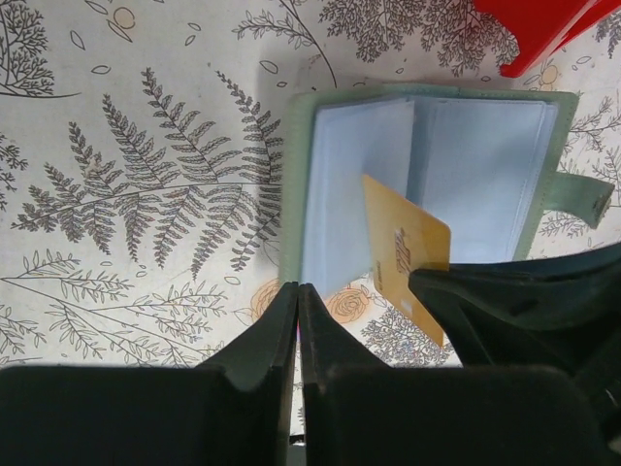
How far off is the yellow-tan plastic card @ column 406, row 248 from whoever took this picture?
Approximately 0.192 m
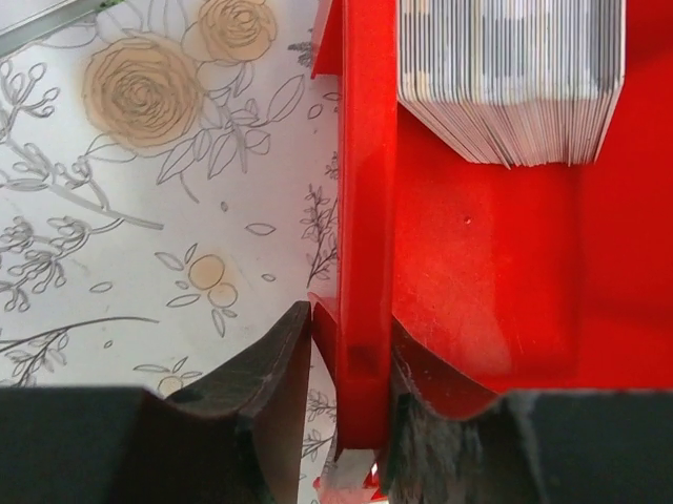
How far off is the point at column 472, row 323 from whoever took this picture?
Approximately 0.176 m
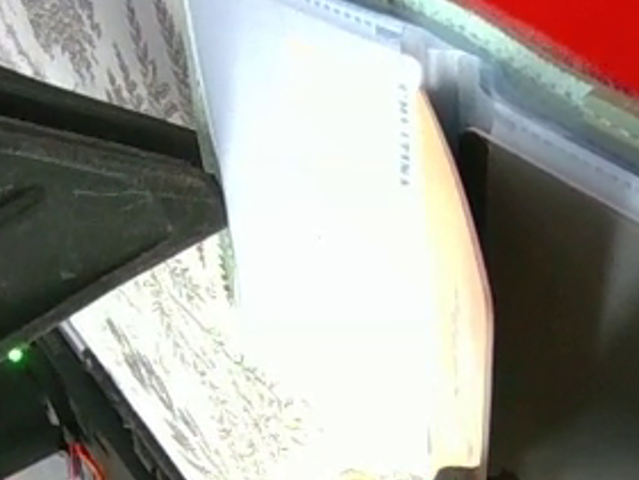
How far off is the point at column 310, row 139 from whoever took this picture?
Approximately 0.182 m
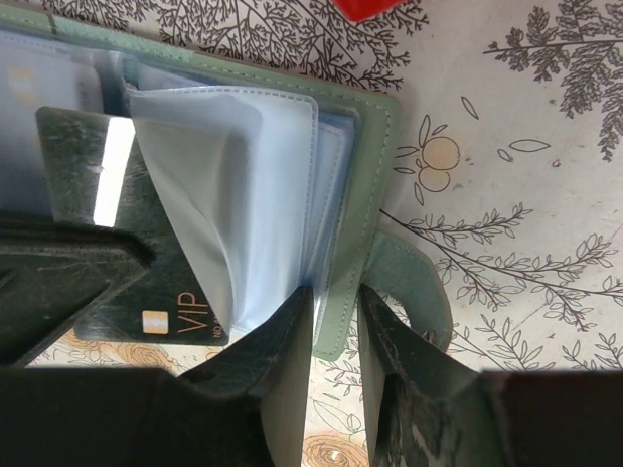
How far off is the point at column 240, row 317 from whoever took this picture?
Approximately 0.164 m
